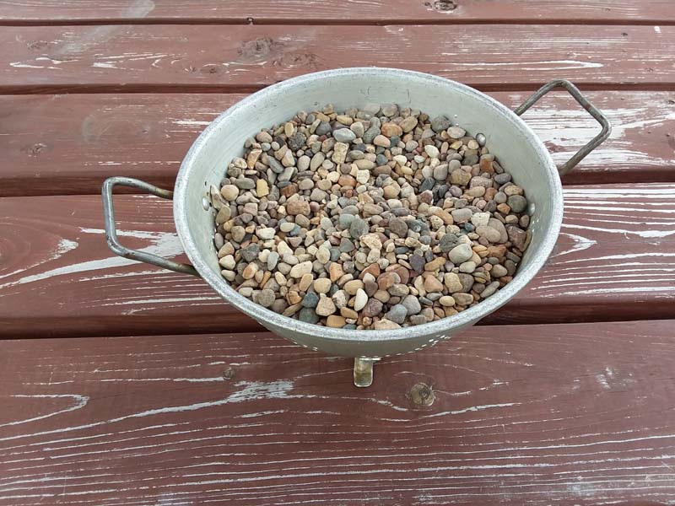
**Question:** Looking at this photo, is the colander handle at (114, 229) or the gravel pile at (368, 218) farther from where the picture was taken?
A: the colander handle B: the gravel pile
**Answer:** B

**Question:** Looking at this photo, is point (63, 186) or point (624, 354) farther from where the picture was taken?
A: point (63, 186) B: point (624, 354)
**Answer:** A

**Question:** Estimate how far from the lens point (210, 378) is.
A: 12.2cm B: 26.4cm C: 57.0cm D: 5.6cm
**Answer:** C

